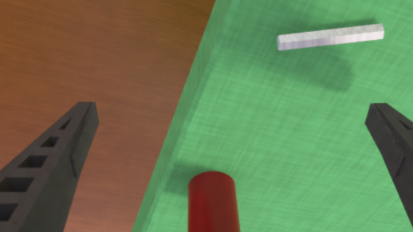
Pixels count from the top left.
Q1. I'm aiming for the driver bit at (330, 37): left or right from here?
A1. I'm going with right.

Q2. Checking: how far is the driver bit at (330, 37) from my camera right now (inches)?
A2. It's about 5.1 inches away.

